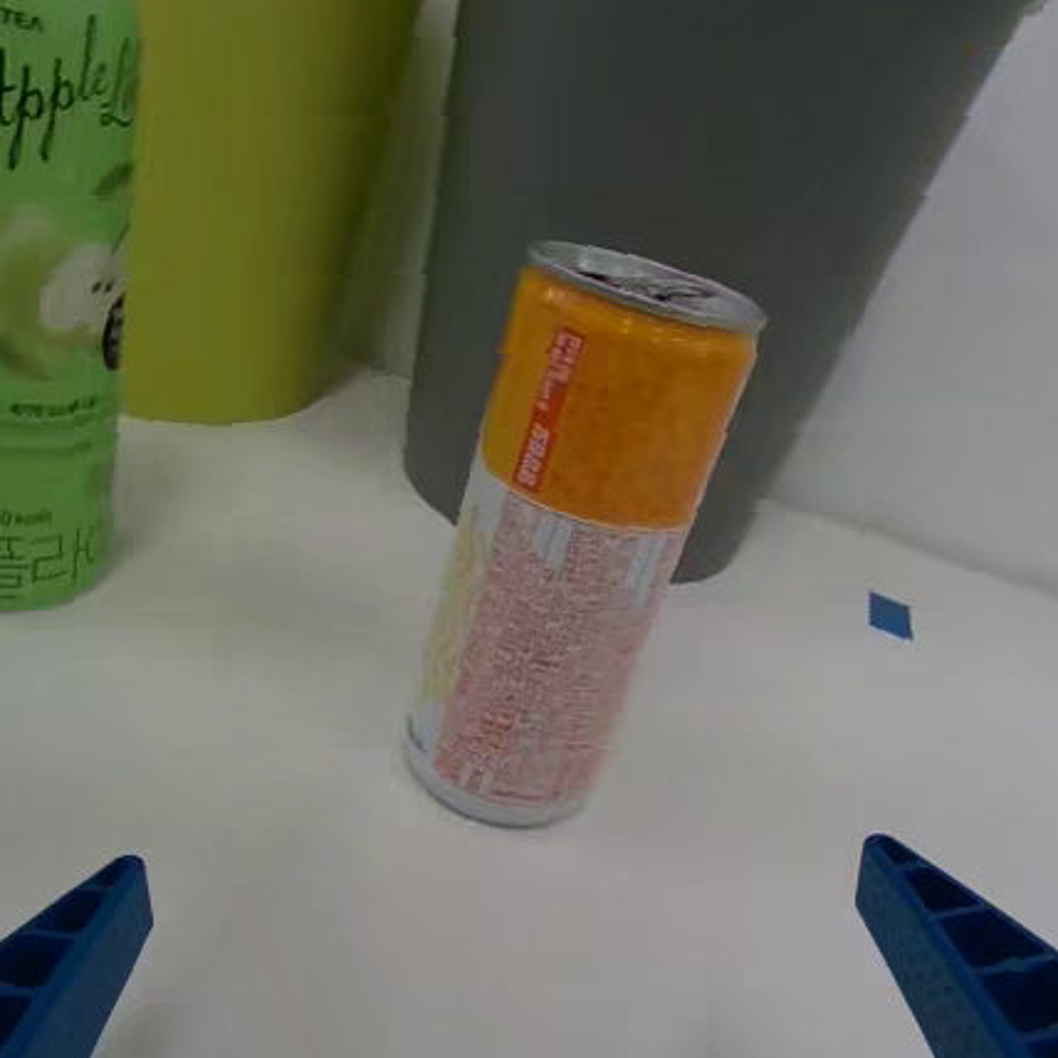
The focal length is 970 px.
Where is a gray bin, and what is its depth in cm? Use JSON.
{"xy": [705, 149], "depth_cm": 29.6}
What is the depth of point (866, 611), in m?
0.421
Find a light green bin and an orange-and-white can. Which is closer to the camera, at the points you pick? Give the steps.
Light green bin: pixel (248, 70), depth ≈ 34.2 cm
Orange-and-white can: pixel (574, 537), depth ≈ 20.2 cm
Depths: 20.2 < 34.2
Closer: orange-and-white can
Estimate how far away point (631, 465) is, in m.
0.195
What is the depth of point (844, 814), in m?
0.287
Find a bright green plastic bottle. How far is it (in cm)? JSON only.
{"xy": [13, 223], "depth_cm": 21.9}
